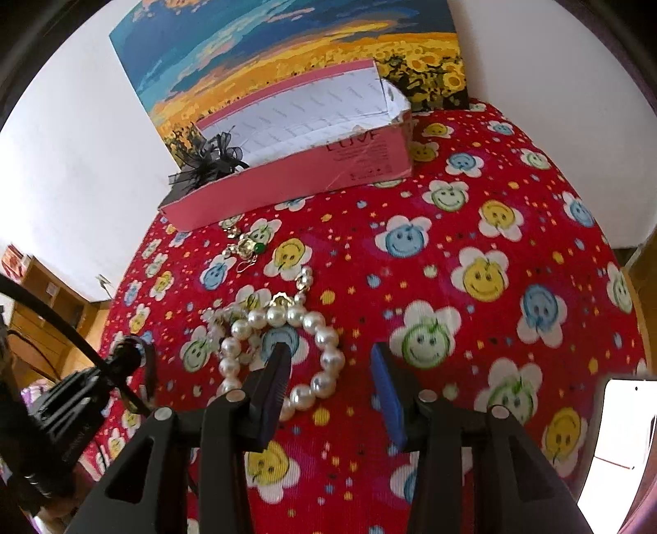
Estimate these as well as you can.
[request] Next: the surface at (x=257, y=454) or the surface at (x=462, y=136), which is closer to the camera?
[reply] the surface at (x=257, y=454)
[request] Which is closer: the surface at (x=143, y=208), the surface at (x=485, y=358)?
[reply] the surface at (x=485, y=358)
[request] What distance is the surface at (x=389, y=256) from the camera at?
[reply] 6.3 inches
[request] How far is the surface at (x=156, y=228) from where the picture was taken?
[reply] 12.8 inches
